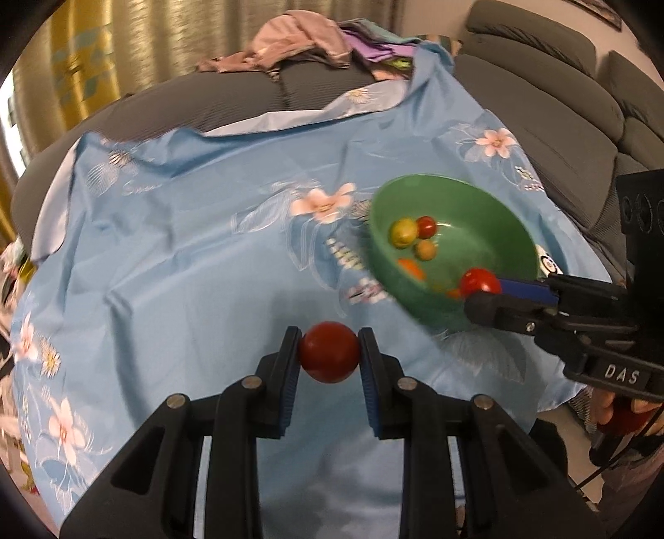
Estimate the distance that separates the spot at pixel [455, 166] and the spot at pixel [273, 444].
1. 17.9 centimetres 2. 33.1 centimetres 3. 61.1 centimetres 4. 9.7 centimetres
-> 3. 61.1 centimetres
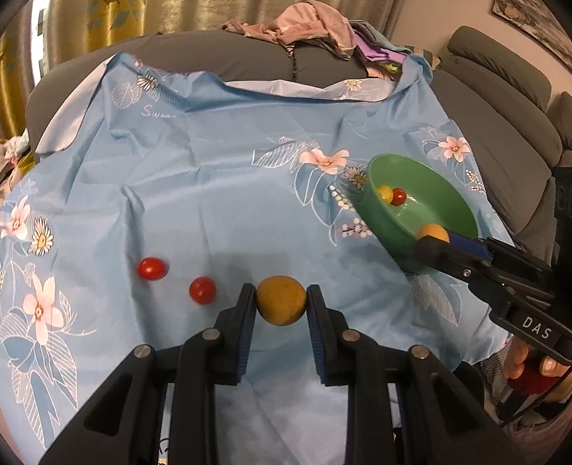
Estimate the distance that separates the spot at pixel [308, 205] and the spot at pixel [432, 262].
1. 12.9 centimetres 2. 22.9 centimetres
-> 2. 22.9 centimetres
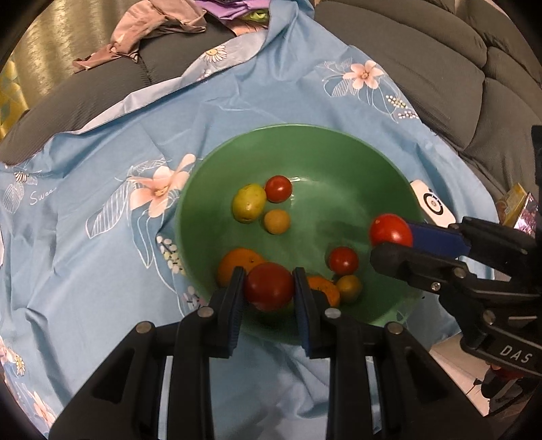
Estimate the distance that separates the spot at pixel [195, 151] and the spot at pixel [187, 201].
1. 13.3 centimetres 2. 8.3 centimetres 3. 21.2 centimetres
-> 1. 13.3 centimetres
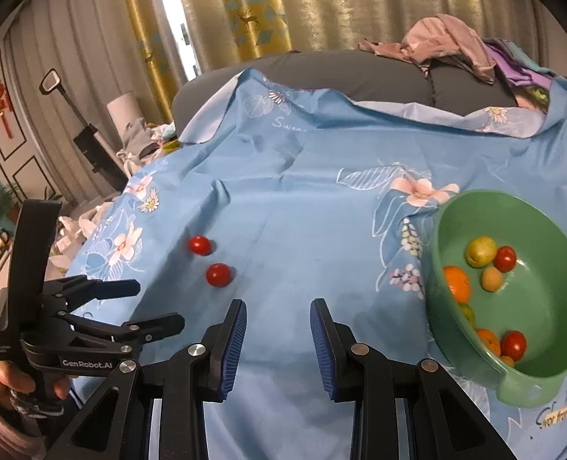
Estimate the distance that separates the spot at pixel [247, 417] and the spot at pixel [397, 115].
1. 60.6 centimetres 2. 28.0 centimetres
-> 1. 60.6 centimetres
